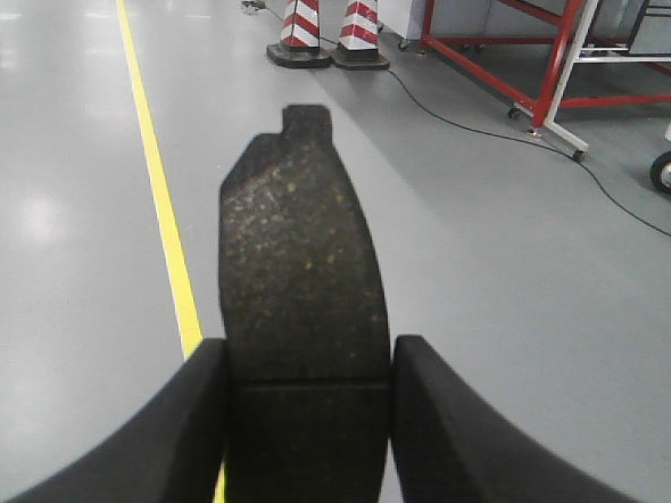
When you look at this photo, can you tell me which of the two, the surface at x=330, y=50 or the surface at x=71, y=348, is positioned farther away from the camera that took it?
The surface at x=330, y=50
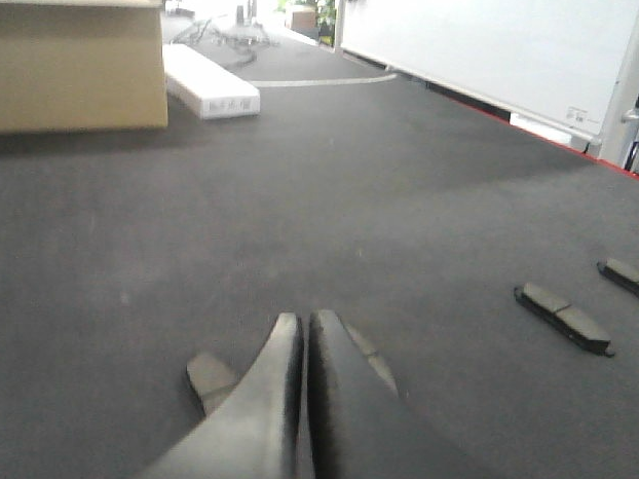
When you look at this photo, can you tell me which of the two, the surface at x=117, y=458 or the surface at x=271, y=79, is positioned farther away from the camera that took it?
The surface at x=271, y=79
